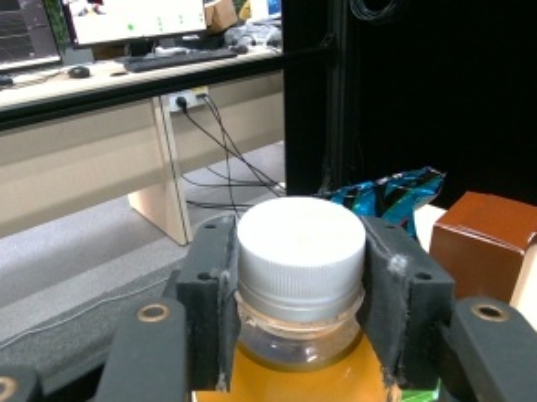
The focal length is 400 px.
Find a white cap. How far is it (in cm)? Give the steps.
Pixel: (300, 232)
Endpoints: (240, 259), (362, 259)
Span in pixels = 362 - 240 = 122 px
True span ≈ 2.7 cm
Distance = focal length · true span / span in pixels = 400 · 2.7 / 122 = 8.9 cm
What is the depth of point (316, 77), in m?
1.326
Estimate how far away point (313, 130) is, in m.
1.429
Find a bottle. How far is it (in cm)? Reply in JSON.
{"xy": [309, 391], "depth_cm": 8.8}
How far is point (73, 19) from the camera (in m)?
1.481
